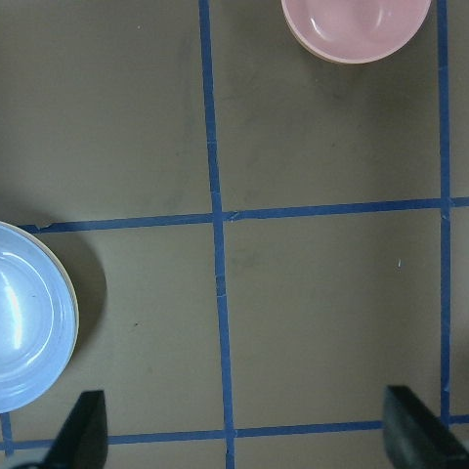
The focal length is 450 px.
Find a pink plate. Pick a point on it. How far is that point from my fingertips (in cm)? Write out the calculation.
Where the fingertips would meet: at (241, 398), depth ≈ 16.0 cm
Pink plate: at (346, 31), depth ≈ 45.4 cm
Ahead = object depth - fingertip depth = 45.4 - 16.0 = 29.4 cm
Right of the fingertips ≈ 12.6 cm
Down from the fingertips ≈ -26.1 cm
Distance = √(ahead² + right² + down²) = √(29.4² + 12.6² + (-26.1)²) = 41.3 cm
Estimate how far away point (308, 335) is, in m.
0.49
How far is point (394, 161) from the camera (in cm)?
47.0
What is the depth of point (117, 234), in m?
0.48
